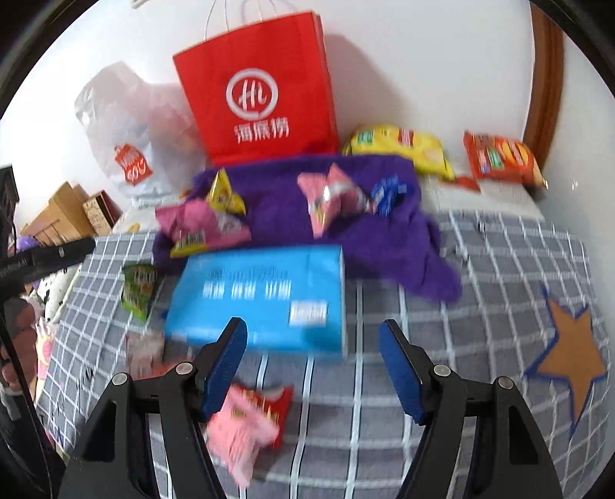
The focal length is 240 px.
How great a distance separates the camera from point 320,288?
0.573ft

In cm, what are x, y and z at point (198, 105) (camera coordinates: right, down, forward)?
(-18.7, -25.7, 29.5)

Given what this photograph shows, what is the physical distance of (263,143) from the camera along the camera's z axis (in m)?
0.352

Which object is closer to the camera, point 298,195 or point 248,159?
point 298,195

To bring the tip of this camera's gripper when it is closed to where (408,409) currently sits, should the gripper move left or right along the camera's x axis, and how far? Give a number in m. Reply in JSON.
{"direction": "right", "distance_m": 0.033}

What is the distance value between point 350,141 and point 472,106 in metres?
0.286

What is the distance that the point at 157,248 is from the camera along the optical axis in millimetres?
268

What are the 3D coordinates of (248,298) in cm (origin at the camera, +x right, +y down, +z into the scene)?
(-4.9, 2.9, 17.7)

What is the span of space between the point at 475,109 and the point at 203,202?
53.0 centimetres

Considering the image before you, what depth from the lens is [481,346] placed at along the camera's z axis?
0.169m

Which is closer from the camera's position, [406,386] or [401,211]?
[406,386]

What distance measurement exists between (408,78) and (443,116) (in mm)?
107

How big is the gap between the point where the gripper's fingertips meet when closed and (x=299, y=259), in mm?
75

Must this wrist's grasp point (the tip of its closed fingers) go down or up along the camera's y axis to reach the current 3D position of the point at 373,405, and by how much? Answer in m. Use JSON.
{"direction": "down", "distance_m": 0.082}

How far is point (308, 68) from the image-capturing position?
244 mm

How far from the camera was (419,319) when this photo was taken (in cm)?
20.4

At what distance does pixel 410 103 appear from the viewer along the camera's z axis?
0.354 metres

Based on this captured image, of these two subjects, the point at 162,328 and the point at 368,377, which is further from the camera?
the point at 162,328

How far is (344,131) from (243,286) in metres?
0.383

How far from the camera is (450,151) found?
15.80 inches

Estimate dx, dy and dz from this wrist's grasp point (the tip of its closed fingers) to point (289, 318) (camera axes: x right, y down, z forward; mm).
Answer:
(-17, 4, 35)

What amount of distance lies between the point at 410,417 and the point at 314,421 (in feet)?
0.262

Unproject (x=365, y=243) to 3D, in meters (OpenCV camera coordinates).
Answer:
(0.060, -0.019, 0.262)

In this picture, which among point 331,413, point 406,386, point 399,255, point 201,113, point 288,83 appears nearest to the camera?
point 406,386

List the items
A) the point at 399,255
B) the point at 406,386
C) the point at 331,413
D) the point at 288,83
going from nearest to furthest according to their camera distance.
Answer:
the point at 406,386 < the point at 331,413 < the point at 399,255 < the point at 288,83

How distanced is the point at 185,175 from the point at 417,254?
1.374 feet

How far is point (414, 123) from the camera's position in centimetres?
38.3
